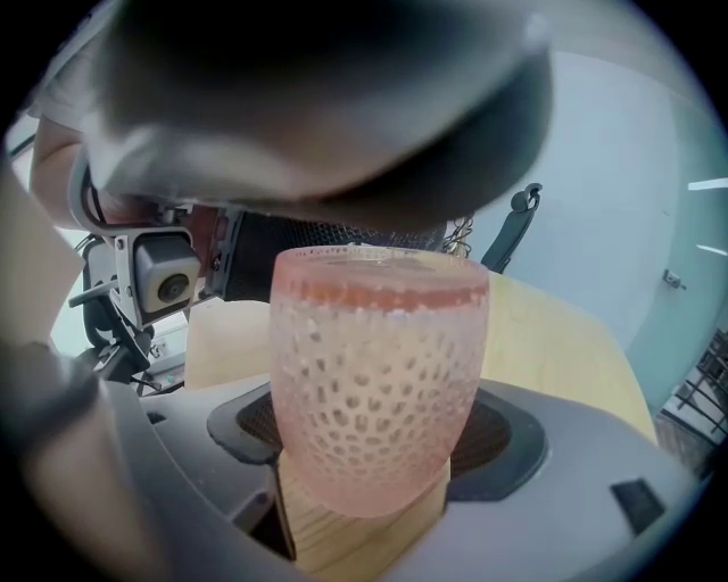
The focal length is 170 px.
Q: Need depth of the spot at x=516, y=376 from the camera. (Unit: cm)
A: 12.3 cm.
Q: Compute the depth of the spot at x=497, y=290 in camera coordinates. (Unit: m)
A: It's 0.299 m away.
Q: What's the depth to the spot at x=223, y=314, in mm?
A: Roughly 192 mm.
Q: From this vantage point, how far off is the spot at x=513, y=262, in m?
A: The camera is 1.027 m from the spot at x=513, y=262.
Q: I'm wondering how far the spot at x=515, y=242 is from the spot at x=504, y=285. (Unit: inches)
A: Just about 24.5 in.
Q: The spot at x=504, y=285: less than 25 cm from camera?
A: no
